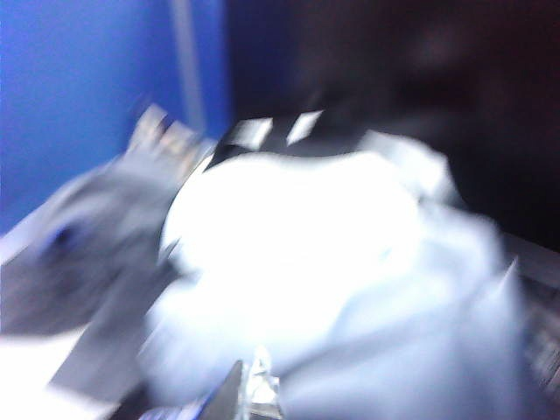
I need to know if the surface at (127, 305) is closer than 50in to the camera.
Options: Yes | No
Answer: Yes
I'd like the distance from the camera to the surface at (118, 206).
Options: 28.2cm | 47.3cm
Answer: 47.3cm
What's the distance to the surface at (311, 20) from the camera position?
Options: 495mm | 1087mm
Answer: 495mm
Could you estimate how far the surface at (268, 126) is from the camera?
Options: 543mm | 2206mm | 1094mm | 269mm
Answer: 543mm
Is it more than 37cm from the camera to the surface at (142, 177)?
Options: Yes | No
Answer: Yes
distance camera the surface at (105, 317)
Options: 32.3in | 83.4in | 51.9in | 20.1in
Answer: 20.1in
